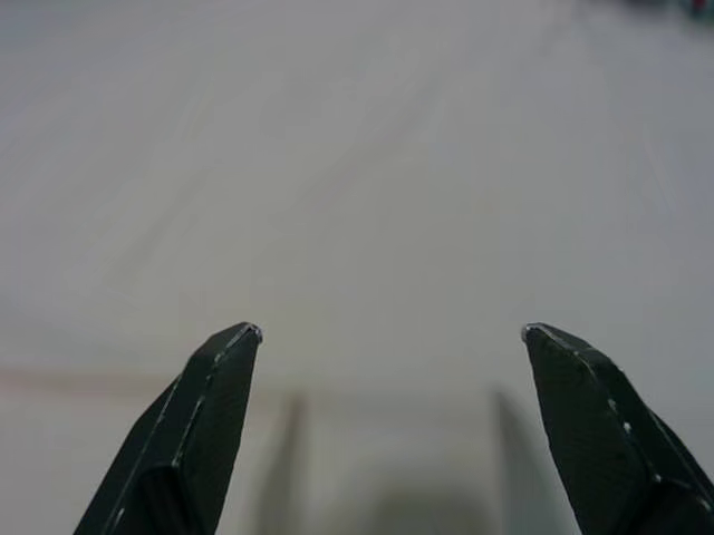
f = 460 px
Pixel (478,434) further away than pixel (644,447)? Yes
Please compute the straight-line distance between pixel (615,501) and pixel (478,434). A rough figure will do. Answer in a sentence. The real-world distance between pixel (615,501) and pixel (478,434) is approximately 6 cm.
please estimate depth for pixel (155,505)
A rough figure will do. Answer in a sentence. The camera depth at pixel (155,505) is 7 cm.
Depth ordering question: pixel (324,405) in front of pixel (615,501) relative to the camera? No
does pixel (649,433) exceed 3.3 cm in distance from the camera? Yes
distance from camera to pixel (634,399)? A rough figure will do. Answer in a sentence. Pixel (634,399) is at a depth of 7 cm.
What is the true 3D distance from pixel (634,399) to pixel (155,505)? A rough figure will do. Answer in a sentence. Measured point to point, pixel (634,399) and pixel (155,505) are 8 cm apart.
